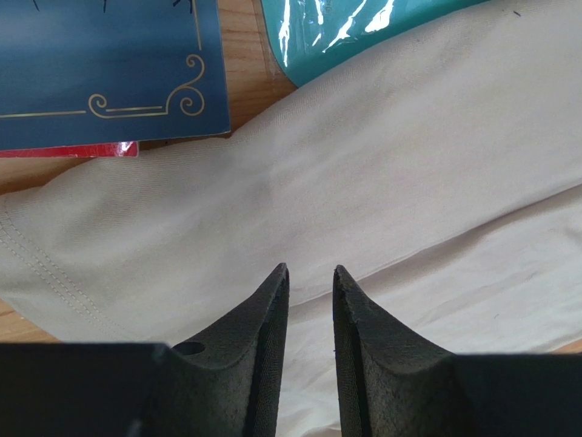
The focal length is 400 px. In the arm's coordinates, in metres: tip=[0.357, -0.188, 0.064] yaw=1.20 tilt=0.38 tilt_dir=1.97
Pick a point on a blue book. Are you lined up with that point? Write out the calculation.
Blue book: at (65, 73)
Going straight down, the gripper lands at: (281, 200)
Error right in the picture ≈ -0.065 m
Error up in the picture ≈ 0.073 m
Picture right, in the arm's axes = (cos(yaw), sin(yaw)) = (cos(1.20), sin(1.20)) = (0.362, 0.932)
Picture up, in the arm's axes = (-sin(yaw), cos(yaw)) = (-0.932, 0.362)
Move = error right × picture right + error up × picture up = -0.065 × (0.362, 0.932) + 0.073 × (-0.932, 0.362) = (-0.092, -0.034) m
New position = tip + move = (0.357, -0.188) + (-0.092, -0.034) = (0.265, -0.222) m
Length of the move = √((-0.092)² + (-0.034)²) = 0.098 m
Lined up (within 0.02 m)? 0.098 ≥ 0.02, so no
